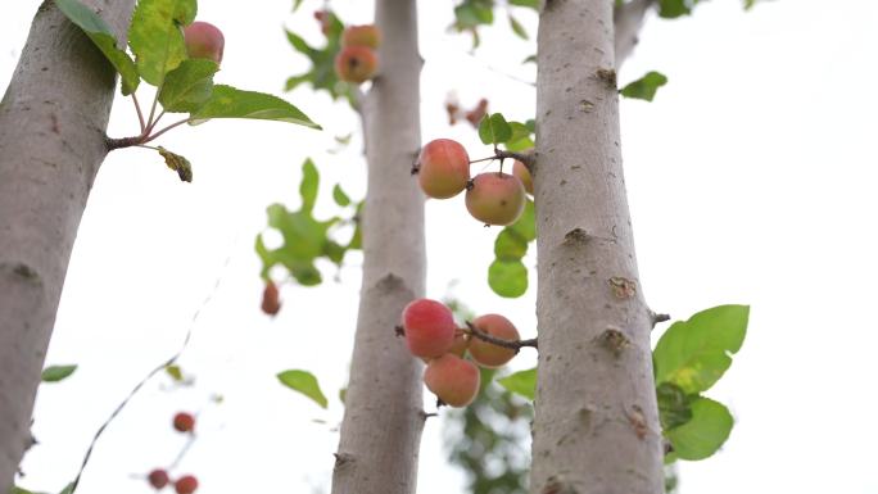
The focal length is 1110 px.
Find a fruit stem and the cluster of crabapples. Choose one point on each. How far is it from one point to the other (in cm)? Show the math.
Fruit stem: at (498, 340), depth ≈ 53.4 cm
Cluster of crabapples: at (455, 348), depth ≈ 60.9 cm
Gap in the image plane ≈ 2.3 cm
Depth gap = 60.9 - 53.4 = 7.5 cm
Total distance = √(gap in the image plane² + depth gap²) = √(2.3² + 7.5²) = 7.8 cm
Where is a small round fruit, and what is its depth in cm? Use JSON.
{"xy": [428, 327], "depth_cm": 57.0}
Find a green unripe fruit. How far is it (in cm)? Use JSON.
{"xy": [496, 198], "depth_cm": 57.1}
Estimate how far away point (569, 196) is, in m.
0.505
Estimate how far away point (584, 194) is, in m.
0.503
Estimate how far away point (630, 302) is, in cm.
47.1
